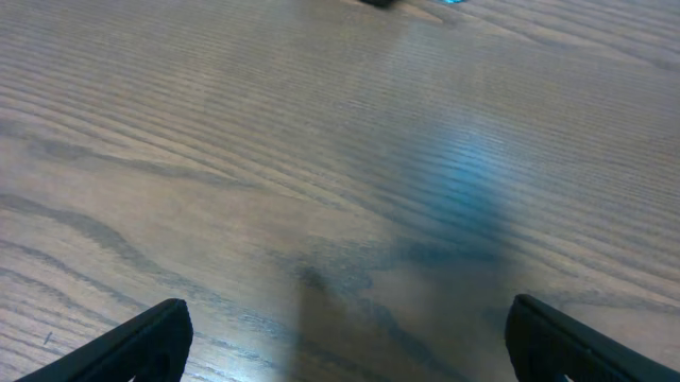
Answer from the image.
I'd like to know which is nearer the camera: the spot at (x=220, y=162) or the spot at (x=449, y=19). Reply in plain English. I'd say the spot at (x=220, y=162).
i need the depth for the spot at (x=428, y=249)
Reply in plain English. About 0.193 metres from the camera.
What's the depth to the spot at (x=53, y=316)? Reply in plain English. I'd say 0.178 metres.
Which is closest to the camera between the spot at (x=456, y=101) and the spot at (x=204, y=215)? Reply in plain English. The spot at (x=204, y=215) is nearer.
